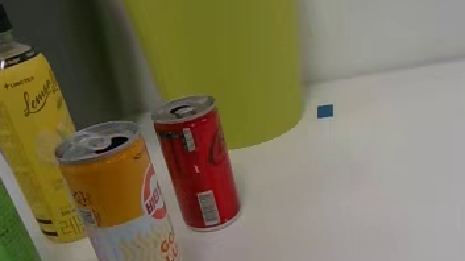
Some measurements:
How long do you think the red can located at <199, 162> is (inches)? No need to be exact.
4 in

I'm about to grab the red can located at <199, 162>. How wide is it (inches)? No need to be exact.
2 in

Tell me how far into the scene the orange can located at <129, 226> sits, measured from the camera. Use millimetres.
310 mm

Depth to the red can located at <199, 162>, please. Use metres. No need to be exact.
0.41 m

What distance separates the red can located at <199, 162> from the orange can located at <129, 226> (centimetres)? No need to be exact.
11 cm

